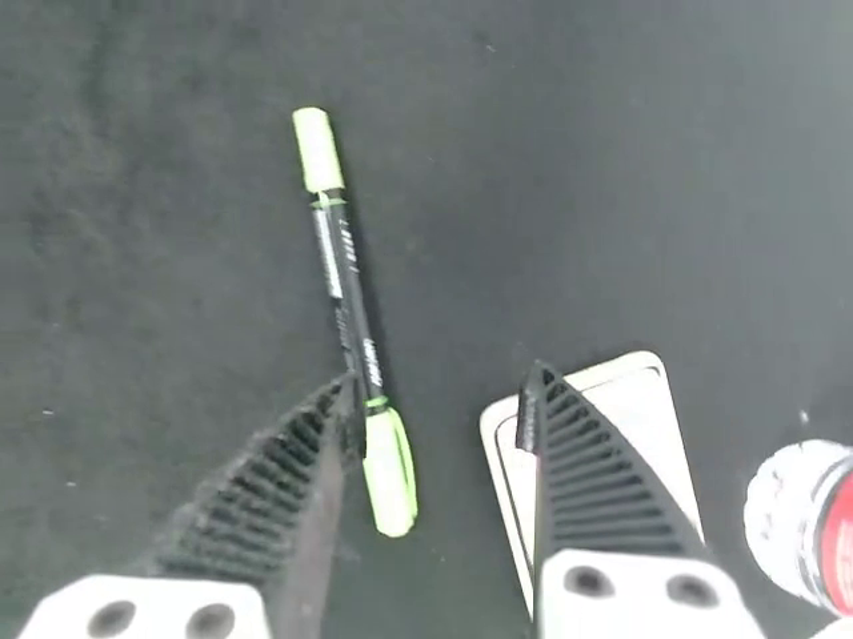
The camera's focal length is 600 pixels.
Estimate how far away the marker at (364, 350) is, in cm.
19.6
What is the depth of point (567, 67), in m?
0.22
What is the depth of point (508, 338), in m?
0.22
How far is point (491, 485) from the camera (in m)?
0.22
